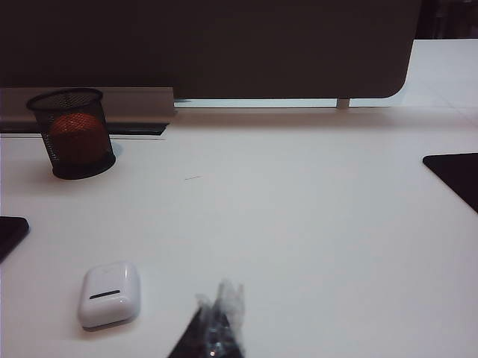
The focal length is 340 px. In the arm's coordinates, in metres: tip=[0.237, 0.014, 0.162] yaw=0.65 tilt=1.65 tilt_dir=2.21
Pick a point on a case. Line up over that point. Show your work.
Case: pixel (109, 294)
Going straight down, the gripper lands: below the picture
Offset right in the picture: about -0.100 m
Offset up in the picture: about 0.121 m
Picture right, in the arm's axes = (cos(yaw), sin(yaw)) = (cos(0.65), sin(0.65)) = (0.796, 0.605)
Picture up, in the arm's axes = (-sin(yaw), cos(yaw)) = (-0.605, 0.796)
Move = offset right * picture right + offset up * picture up = -0.100 * (0.796, 0.605) + 0.121 * (-0.605, 0.796) = (-0.153, 0.036) m
Target = tip + move = (0.237, 0.014) + (-0.153, 0.036) = (0.084, 0.050) m
Length of the move = sqrt((-0.153)^2 + 0.036^2) = 0.157 m
Lined up before the move (within 0.02 m)? 0.157 >= 0.02, so no
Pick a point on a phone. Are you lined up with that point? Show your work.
Phone: pixel (11, 233)
Going straight down, the gripper lands: below the picture
Offset right in the picture: about -0.235 m
Offset up in the picture: about 0.210 m
Picture right, in the arm's axes = (cos(yaw), sin(yaw)) = (cos(0.65), sin(0.65)) = (0.796, 0.605)
Picture up, in the arm's axes = (-sin(yaw), cos(yaw)) = (-0.605, 0.796)
Move = offset right * picture right + offset up * picture up = -0.235 * (0.796, 0.605) + 0.210 * (-0.605, 0.796) = (-0.314, 0.025) m
Target = tip + move = (0.237, 0.014) + (-0.314, 0.025) = (-0.077, 0.039) m
Length of the move = sqrt((-0.314)^2 + 0.025^2) = 0.315 m
Lined up (within 0.02 m)? 0.315 >= 0.02, so no
